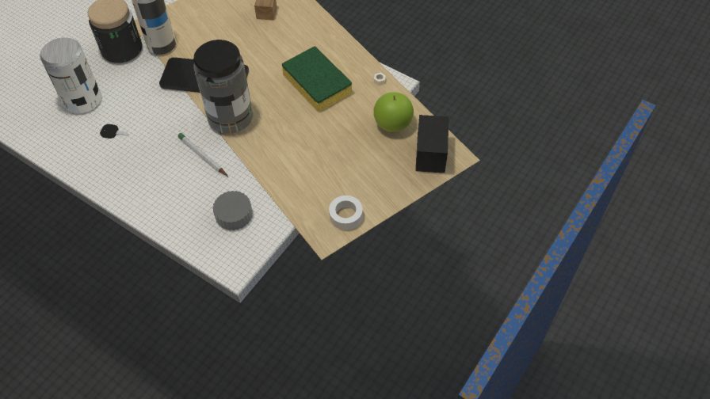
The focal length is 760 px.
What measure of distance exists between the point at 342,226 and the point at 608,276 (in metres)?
0.987

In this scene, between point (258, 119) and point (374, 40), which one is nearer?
point (258, 119)

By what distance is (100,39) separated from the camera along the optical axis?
4.362 ft

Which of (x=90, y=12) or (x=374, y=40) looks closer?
(x=90, y=12)

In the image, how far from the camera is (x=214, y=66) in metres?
1.164

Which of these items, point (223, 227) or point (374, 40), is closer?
point (223, 227)

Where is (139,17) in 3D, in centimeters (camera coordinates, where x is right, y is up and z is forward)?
(-36.9, 31.4, 131.2)

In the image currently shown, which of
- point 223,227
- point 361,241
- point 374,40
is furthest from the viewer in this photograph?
point 374,40

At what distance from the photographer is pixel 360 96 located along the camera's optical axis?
4.349 feet

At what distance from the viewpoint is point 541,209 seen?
200.8cm

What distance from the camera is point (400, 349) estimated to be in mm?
1794

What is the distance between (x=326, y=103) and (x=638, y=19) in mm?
1503

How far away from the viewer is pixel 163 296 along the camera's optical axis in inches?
73.95

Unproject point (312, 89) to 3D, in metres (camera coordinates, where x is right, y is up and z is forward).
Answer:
(-0.072, 0.186, 1.297)

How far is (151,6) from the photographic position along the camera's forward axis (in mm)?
1289

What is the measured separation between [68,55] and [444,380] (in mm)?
1067

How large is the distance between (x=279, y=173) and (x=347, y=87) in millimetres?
200

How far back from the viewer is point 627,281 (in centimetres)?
188.7

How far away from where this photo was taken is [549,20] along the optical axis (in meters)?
2.402

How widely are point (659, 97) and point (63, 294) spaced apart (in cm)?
172.2

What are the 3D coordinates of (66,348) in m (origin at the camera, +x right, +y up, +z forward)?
(-0.682, -0.353, 1.804)

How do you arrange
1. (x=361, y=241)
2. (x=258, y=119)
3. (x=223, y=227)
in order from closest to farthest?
(x=223, y=227), (x=258, y=119), (x=361, y=241)

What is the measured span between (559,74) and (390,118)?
1.199 meters
